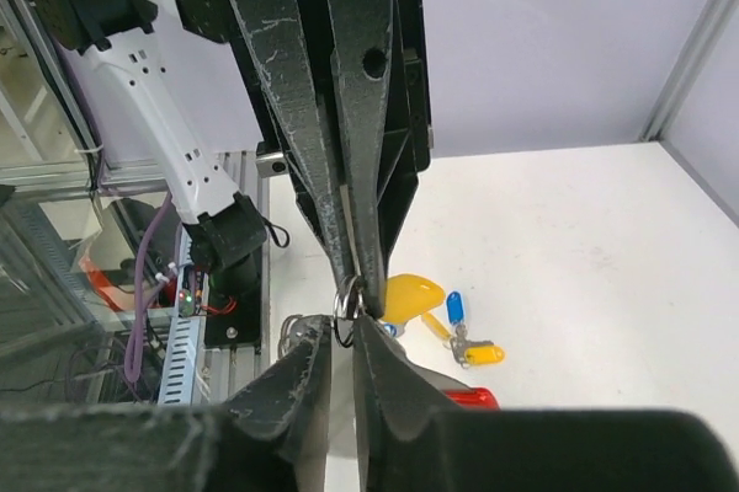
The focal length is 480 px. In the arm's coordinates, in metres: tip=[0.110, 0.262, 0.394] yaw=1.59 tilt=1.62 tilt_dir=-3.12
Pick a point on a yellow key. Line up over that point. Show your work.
Yellow key: at (414, 295)
Going straight down, the gripper lands: below the image
Offset right in the image ≈ 0.025 m
Offset up in the image ≈ 0.025 m
Image right, in the arm's axes = (cos(yaw), sin(yaw)) = (cos(1.59), sin(1.59)) = (-0.019, 1.000)
Image up, in the arm's axes = (-sin(yaw), cos(yaw)) = (-1.000, -0.019)
Move = offset right × image right + offset up × image up = 0.025 × (-0.019, 1.000) + 0.025 × (-1.000, -0.019) = (-0.025, 0.025) m
New position = tip + move = (0.110, 0.262) + (-0.025, 0.025) = (0.085, 0.287) m
Distance to move = √((-0.025)² + 0.025²) = 0.035 m
Lined up to begin with (within 0.02 m)? 0.035 ≥ 0.02, so no
